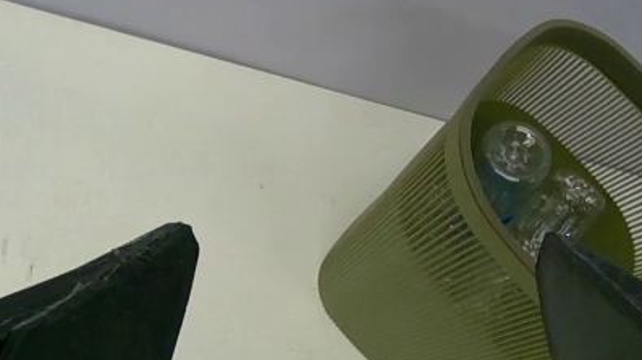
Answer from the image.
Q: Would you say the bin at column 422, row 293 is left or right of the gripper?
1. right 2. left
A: 1. right
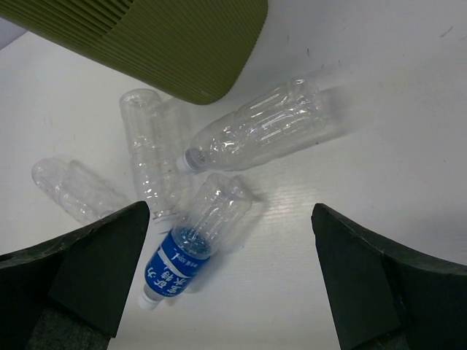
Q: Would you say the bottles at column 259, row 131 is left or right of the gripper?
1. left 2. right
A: 2. right
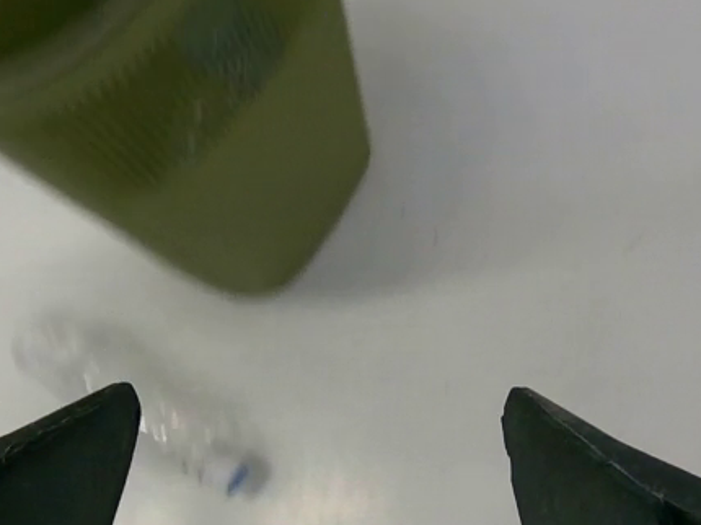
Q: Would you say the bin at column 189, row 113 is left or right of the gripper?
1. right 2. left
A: 2. left
